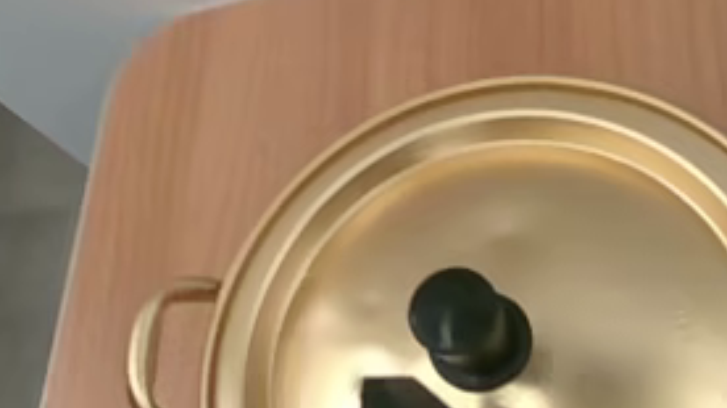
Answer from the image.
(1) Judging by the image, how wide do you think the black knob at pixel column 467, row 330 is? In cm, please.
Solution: About 3 centimetres.
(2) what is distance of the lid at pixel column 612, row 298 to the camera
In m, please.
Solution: About 0.26 metres.
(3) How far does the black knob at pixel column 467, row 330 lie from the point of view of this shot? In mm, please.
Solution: About 247 millimetres.
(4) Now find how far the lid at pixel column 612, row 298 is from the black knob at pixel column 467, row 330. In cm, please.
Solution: About 4 centimetres.
